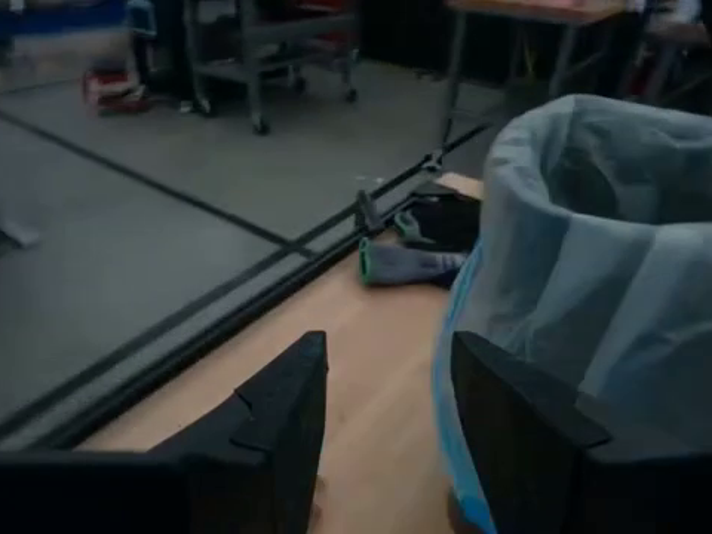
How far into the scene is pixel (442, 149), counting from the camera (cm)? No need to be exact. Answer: 328 cm
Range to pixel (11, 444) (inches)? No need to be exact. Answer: 55 in
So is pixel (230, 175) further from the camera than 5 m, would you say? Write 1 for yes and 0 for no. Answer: 0
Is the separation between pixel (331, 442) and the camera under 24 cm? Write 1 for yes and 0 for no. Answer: 0
